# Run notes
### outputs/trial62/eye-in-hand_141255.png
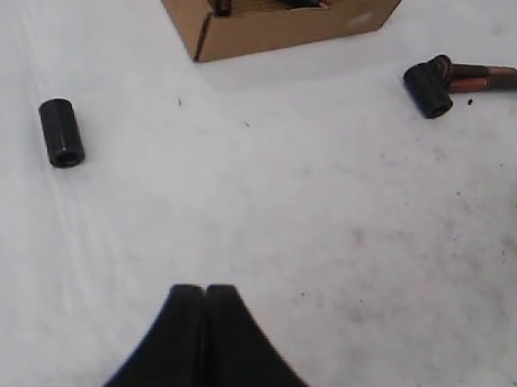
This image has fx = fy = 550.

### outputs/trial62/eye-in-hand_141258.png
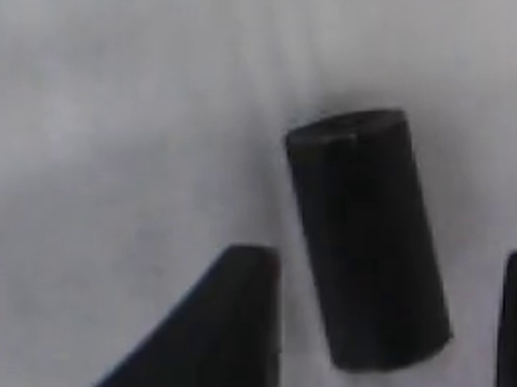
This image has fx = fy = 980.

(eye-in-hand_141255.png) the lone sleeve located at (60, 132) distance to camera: 0.283m
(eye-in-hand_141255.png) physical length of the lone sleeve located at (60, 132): 0.036m
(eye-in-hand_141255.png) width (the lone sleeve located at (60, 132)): 0.017m
